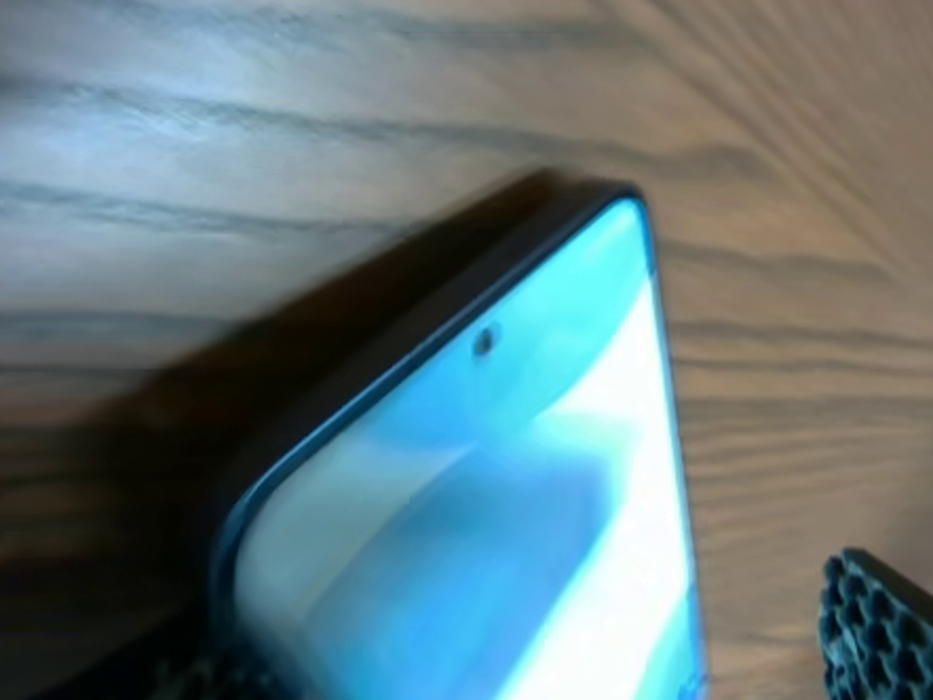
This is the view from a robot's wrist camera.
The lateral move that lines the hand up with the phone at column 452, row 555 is 12 millimetres left.
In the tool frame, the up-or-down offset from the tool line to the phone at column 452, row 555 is 6 millimetres up.
